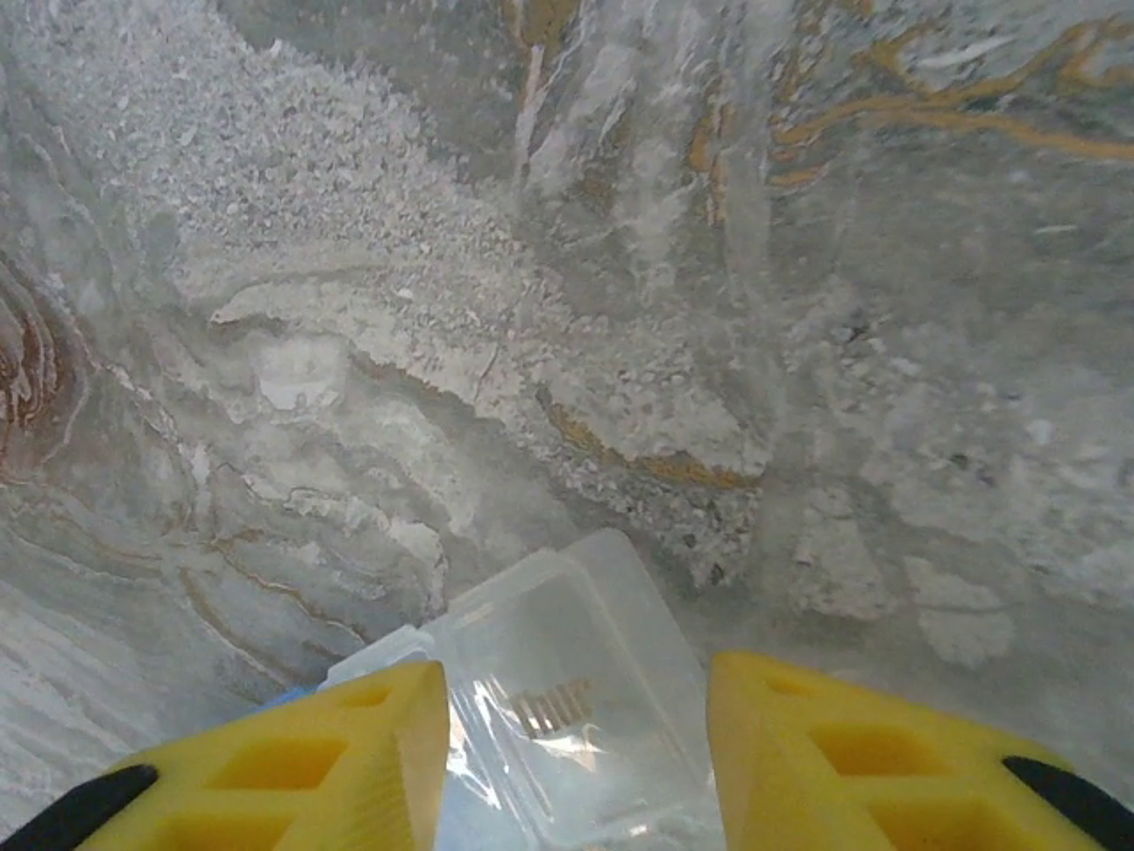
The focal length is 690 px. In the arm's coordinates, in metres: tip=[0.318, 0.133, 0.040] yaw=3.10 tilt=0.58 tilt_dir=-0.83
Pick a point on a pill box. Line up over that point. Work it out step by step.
Pill box: pixel (567, 672)
Going straight down, the gripper lands at: (639, 630)
Error right in the picture ~ -0.013 m
Error up in the picture ~ -0.010 m
Picture right, in the arm's axes = (cos(yaw), sin(yaw)) = (cos(3.10), sin(3.10)) = (-0.999, 0.042)
Picture up, in the arm's axes = (-sin(yaw), cos(yaw)) = (-0.042, -0.999)
Move = error right * picture right + error up * picture up = -0.013 * (-0.999, 0.042) + (-0.010) * (-0.042, -0.999) = (0.013, 0.009) m
Goal = tip + move = (0.318, 0.133) + (0.013, 0.009) = (0.331, 0.142) m
Distance to move = sqrt(0.013**2 + 0.009**2) = 0.016 m
Lined up already (within 0.02 m)? 0.016 < 0.02, so yes
